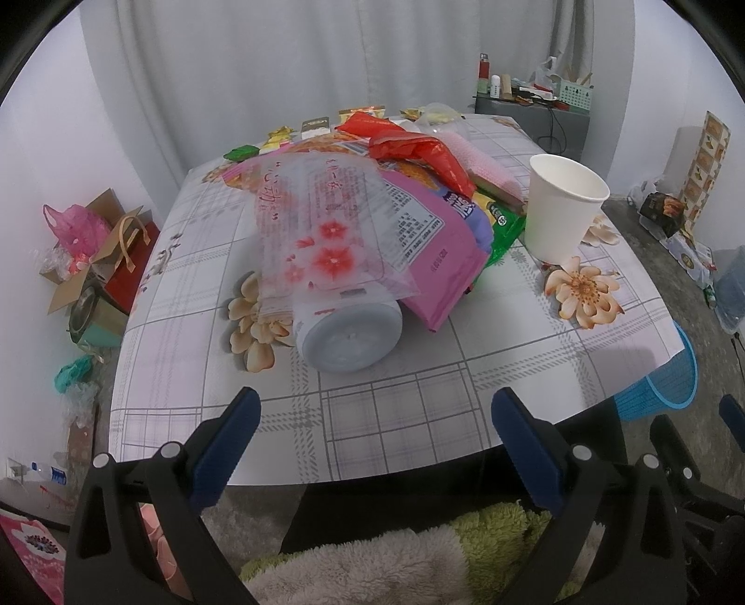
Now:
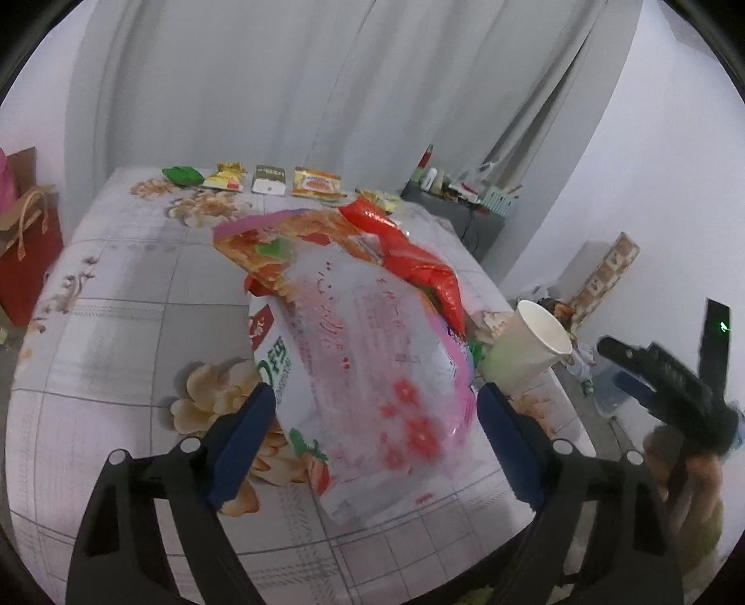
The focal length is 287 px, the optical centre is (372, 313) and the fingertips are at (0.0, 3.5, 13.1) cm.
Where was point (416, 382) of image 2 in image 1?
[347, 223]
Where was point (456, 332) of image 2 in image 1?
[460, 196]
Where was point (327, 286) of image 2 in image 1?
[273, 176]
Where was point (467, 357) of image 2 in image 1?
[476, 218]
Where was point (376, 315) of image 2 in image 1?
[321, 184]
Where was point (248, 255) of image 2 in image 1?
[246, 180]
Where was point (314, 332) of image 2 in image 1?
[263, 205]
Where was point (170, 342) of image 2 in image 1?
[233, 265]
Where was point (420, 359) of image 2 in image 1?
[363, 207]
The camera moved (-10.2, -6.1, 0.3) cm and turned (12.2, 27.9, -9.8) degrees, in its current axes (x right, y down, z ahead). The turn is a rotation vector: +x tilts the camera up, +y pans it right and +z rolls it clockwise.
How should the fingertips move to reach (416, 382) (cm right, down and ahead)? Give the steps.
Same point in image 1: (347, 223)
Lens distortion: small
Without the rotation = (347, 223) rotated by (-12.2, -27.9, 9.8) degrees = (206, 262)
Disparity in x = 206 − 416 = -210 px
Pixels from centre = 206 − 372 = -166 px
Depth = (focal length × move right − pixels from centre × move ahead) / disparity = (287 × (-10.2) − (-166) × 0.3) / (-210) = (-2927.4 − (-49.8)) / (-210) = -2877.6 / (-210) = 13.7 cm
Right of the camera = (x − centre x) × depth / focal length = (416 − 372) × 13.7 / 287 = 2.1 cm
Down from the camera = (y − centre y) × depth / focal length = (382 − 313) × 13.7 / 287 = 3.3 cm
Offset = (right, down, depth) − fingertips = (2.1, 3.3, 13.7) − (0.0, 3.5, 13.1) = (2.1, -0.2, 0.6) cm
Between the fingers? maybe
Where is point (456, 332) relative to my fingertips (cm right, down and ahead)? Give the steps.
Same point in image 1: (460, 196)
Lens distortion: small
Without the rotation = (460, 196) rotated by (-12.2, -27.9, 9.8) degrees = (328, 270)
Disparity in x = 328 − 456 = -128 px
Pixels from centre = 328 − 372 = -44 px
Depth = (focal length × move right − pixels from centre × move ahead) / disparity = (287 × (-10.2) − (-44) × 0.3) / (-128) = (-2927.4 − (-13.2)) / (-128) = -2914.2 / (-128) = 22.8 cm
Right of the camera ≈ 6.8 cm
Down from the camera ≈ 1.6 cm
Offset = (right, down, depth) − fingertips = (6.8, 1.6, 22.8) − (0.0, 3.5, 13.1) = (6.8, -1.9, 9.7) cm
Between the fingers? no
